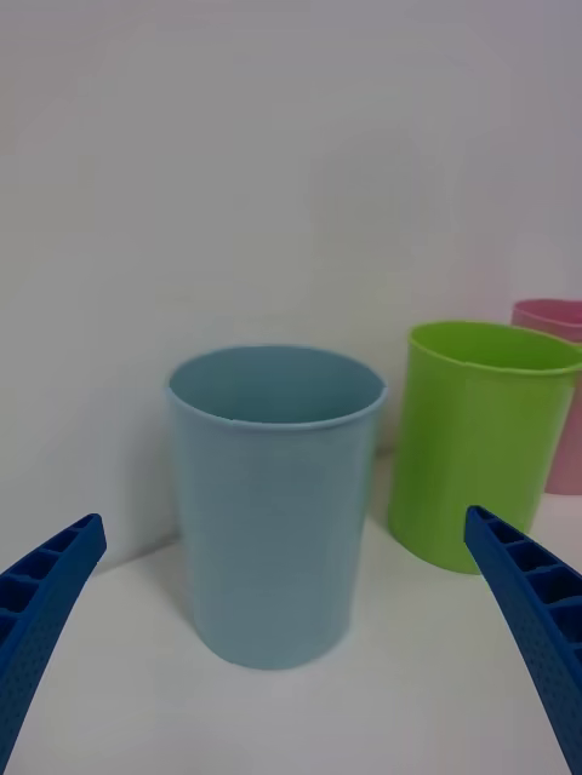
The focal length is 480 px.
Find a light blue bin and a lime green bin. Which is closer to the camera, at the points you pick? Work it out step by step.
Light blue bin: pixel (274, 503), depth: about 31.1 cm
Lime green bin: pixel (479, 442), depth: about 42.5 cm
Compare the depths: 31.1 < 42.5
Closer to the camera: light blue bin
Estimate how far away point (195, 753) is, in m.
0.319
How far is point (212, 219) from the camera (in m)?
0.413
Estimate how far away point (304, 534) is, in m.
0.328
